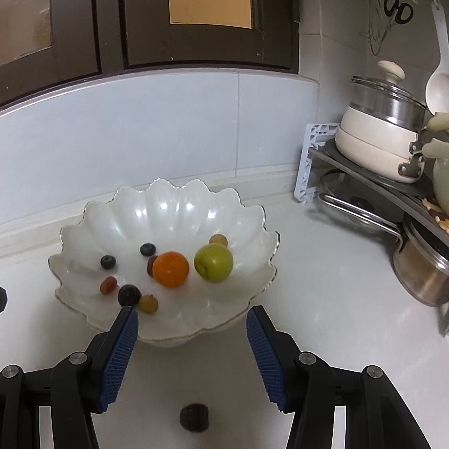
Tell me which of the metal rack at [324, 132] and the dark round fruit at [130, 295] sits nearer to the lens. the dark round fruit
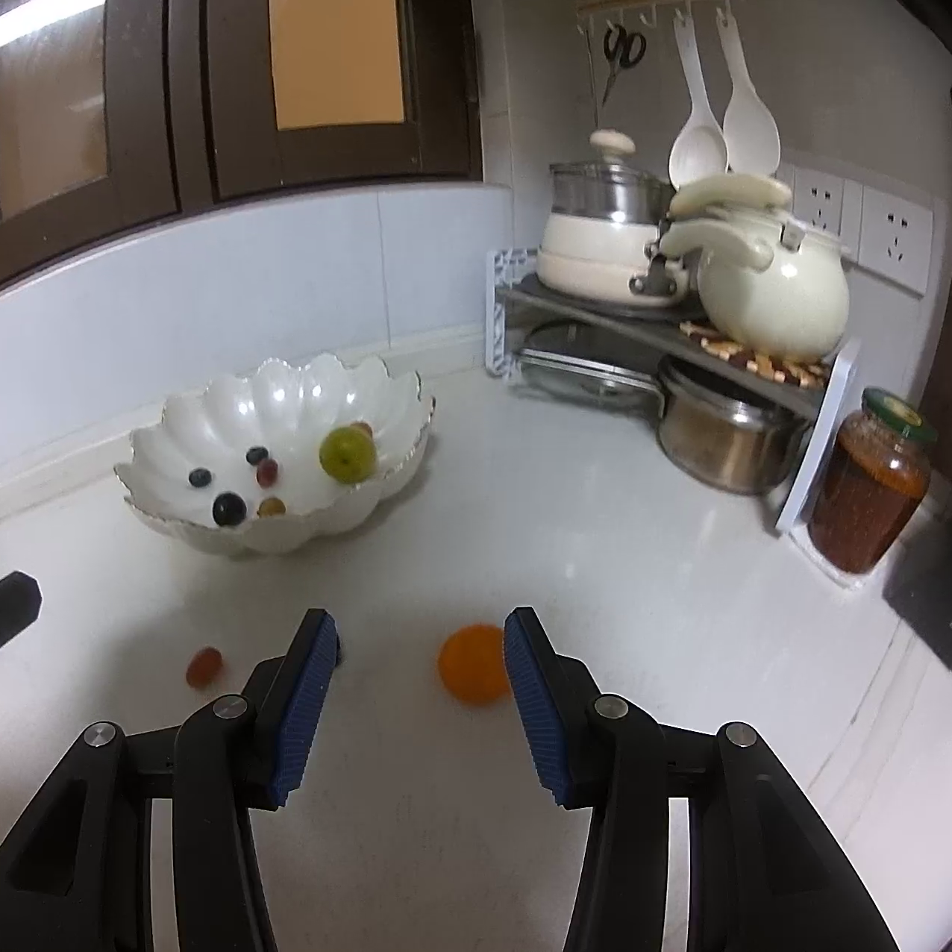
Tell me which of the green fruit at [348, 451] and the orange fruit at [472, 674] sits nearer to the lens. the orange fruit
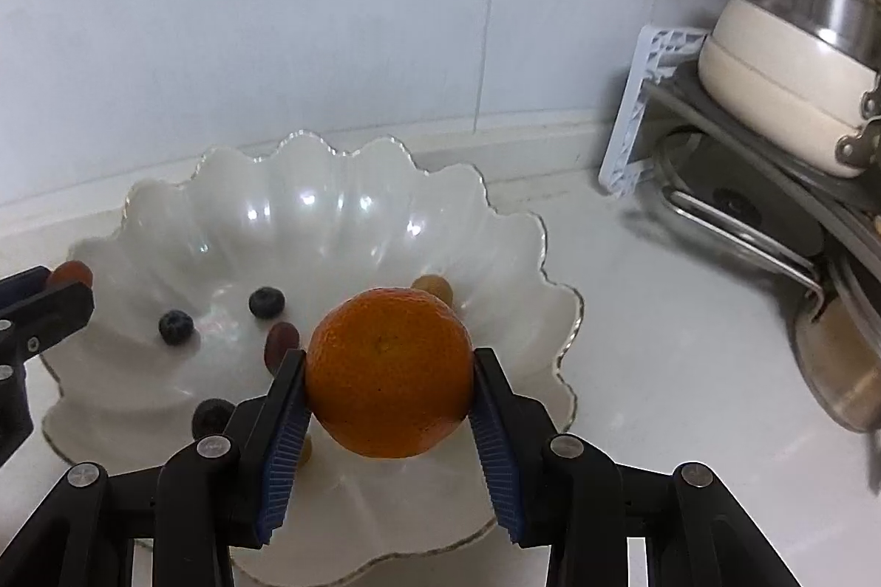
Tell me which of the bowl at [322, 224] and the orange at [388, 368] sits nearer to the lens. the orange
